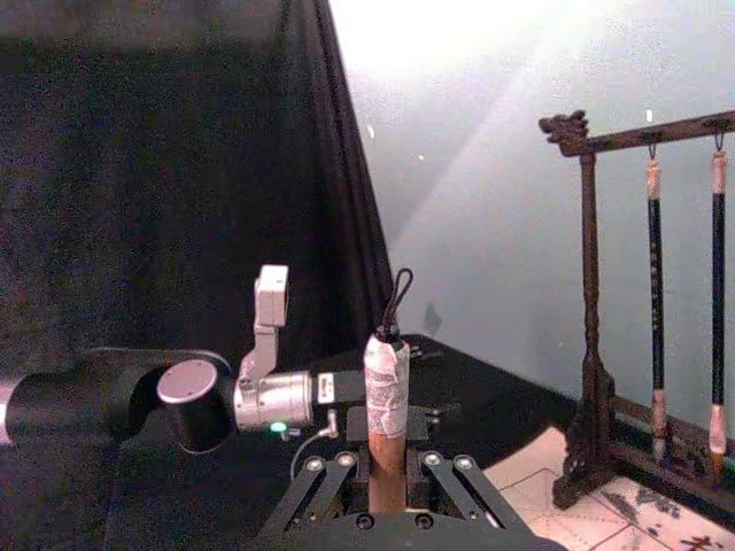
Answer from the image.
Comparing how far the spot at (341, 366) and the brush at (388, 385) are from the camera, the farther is the spot at (341, 366).
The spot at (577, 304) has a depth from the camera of 23.4 in.
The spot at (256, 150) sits 38.4 in from the camera.
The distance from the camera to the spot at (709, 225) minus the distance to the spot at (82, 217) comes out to -16.3 in.
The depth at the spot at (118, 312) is 34.5 in.
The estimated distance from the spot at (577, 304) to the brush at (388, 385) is 21.3 in.
